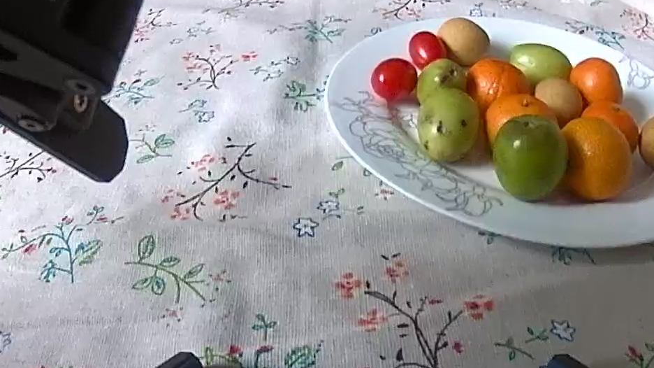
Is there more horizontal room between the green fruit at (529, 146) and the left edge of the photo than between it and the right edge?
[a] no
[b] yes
[b] yes

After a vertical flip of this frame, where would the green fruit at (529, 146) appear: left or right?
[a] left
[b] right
[b] right

